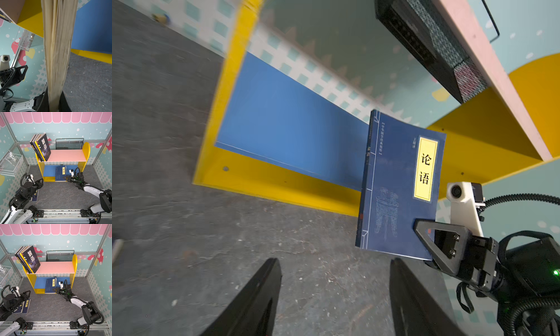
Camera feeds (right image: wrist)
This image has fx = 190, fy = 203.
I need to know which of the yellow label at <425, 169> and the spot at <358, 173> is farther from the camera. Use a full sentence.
Ranking the yellow label at <425, 169> and the spot at <358, 173> by depth, the farther comes out as the spot at <358, 173>.
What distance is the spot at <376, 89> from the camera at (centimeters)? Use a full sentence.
The camera is separated from the spot at <376, 89> by 66.5 centimetres.
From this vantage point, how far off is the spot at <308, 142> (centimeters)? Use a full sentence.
The picture puts the spot at <308, 142> at a depth of 35.0 centimetres.
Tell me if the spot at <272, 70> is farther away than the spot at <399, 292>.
yep
